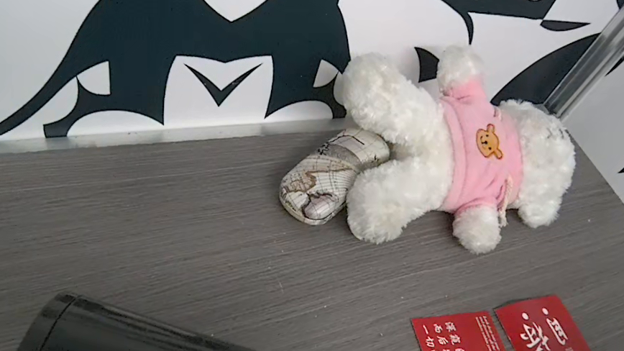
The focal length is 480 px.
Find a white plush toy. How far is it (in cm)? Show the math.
Pixel: (479, 157)
Edges: (448, 49), (466, 247)
Apparent size = √((466 - 448)² + (247 - 49)²) = 199 px
True size ≈ 21.9 cm
Depth = focal length × true size / apparent size = 480 × 21.9 / 199 = 52.8 cm
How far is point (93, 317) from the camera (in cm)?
21.6
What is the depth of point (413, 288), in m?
0.513
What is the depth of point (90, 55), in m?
0.459
